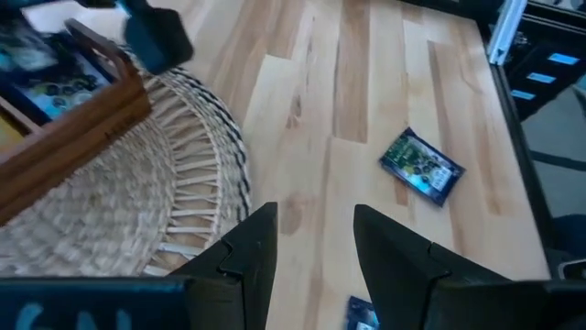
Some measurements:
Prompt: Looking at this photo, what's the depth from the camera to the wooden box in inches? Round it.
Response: 9

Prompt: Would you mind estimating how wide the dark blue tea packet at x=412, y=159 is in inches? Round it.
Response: 3

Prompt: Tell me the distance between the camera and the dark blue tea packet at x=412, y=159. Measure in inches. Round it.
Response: 12

